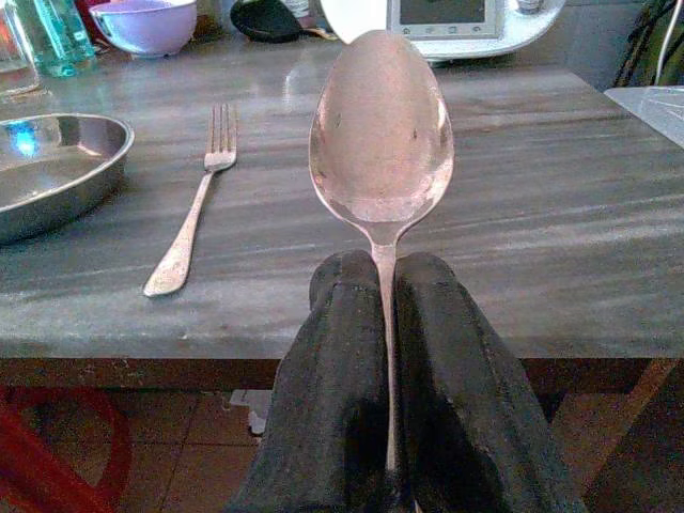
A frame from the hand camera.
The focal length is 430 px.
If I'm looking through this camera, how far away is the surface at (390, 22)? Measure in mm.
467 millimetres

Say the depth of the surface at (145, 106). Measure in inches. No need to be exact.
17 inches

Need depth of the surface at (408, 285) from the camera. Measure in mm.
81 millimetres

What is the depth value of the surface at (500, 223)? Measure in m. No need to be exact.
0.24 metres

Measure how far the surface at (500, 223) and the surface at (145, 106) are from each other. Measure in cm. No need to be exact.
36 centimetres

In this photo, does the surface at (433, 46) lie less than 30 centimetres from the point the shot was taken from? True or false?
false

